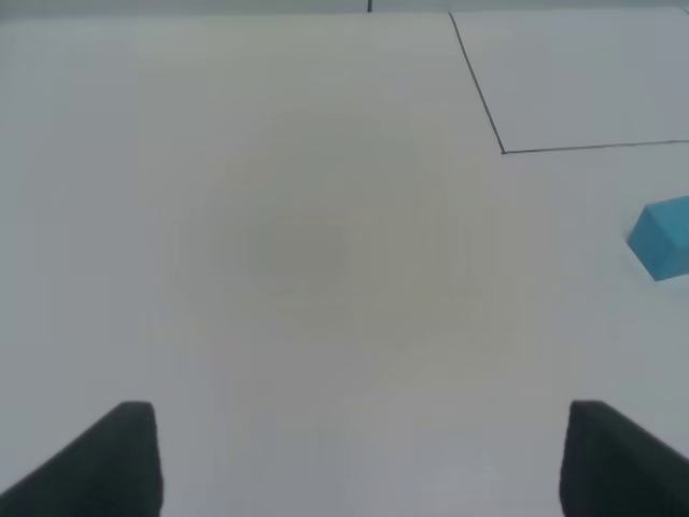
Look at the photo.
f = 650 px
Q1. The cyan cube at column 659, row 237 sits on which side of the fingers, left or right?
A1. right

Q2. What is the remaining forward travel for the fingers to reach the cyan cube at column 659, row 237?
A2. about 31.6cm

